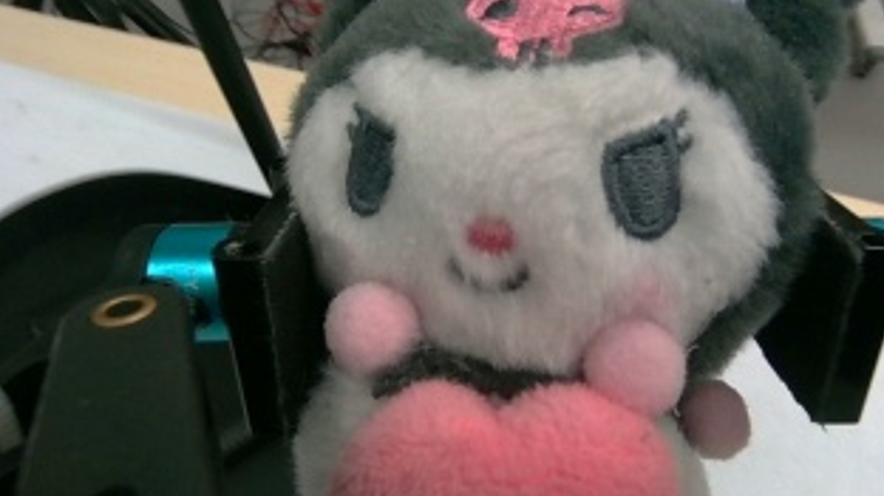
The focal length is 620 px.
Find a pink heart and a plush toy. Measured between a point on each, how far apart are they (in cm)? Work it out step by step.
Pink heart: pixel (531, 477), depth ≈ 5.7 cm
Plush toy: pixel (556, 194), depth ≈ 6.6 cm
Gap across the image ≈ 2.7 cm
Depth gap = 6.6 - 5.7 = 0.9 cm
Straight-line distance = √(gap across the image² + depth gap²) = √(2.7² + 0.9²) = 2.8 cm
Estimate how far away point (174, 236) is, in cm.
8.7
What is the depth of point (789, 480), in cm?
23.7
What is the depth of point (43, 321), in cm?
27.0
